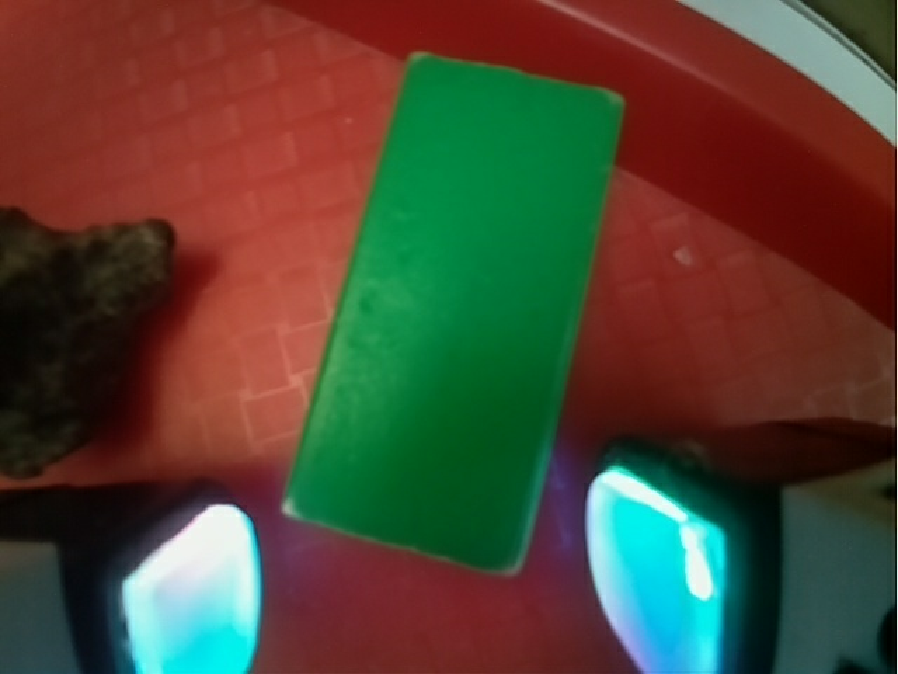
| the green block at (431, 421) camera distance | 5 centimeters |
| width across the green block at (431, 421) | 3 centimeters |
